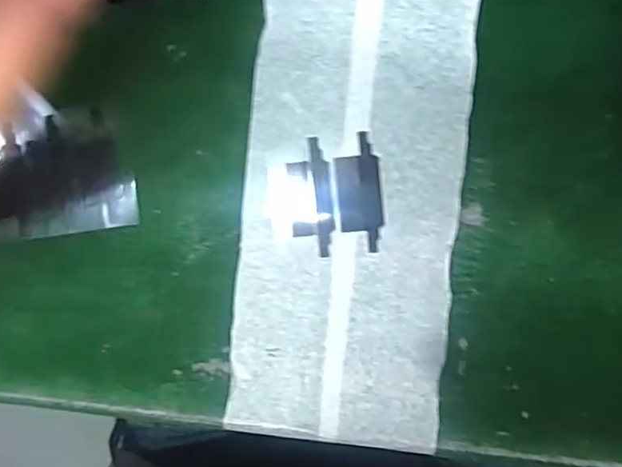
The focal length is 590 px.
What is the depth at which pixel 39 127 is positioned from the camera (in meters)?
0.256

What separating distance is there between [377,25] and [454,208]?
8.3 cm

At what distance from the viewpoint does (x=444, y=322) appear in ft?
0.845

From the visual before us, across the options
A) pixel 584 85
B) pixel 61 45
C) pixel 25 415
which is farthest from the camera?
pixel 25 415

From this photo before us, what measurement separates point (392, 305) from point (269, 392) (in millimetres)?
67

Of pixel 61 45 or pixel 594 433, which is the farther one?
pixel 594 433

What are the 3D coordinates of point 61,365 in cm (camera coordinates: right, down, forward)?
(-11.7, 6.1, 26.5)

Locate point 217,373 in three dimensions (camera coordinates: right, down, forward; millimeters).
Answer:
(-43, 63, 263)

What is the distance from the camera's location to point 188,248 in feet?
0.846

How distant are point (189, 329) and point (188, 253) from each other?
3.5 centimetres

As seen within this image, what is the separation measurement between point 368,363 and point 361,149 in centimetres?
9.3

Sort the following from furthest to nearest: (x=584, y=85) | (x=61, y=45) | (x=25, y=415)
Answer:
(x=25, y=415) → (x=584, y=85) → (x=61, y=45)

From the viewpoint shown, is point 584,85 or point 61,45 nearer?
point 61,45

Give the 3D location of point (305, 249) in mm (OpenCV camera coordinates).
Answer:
(-4, 7, 257)

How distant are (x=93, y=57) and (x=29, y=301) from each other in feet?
0.379

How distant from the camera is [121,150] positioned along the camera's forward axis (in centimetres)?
25.8

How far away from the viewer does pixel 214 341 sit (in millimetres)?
261

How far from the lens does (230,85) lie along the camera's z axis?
0.252 meters

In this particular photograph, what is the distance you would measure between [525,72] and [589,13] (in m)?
0.033

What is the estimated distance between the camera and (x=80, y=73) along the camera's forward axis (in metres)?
0.254

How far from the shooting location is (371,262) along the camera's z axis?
10.10 inches

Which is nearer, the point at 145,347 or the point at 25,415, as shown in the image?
the point at 145,347

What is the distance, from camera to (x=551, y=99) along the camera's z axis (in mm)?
249
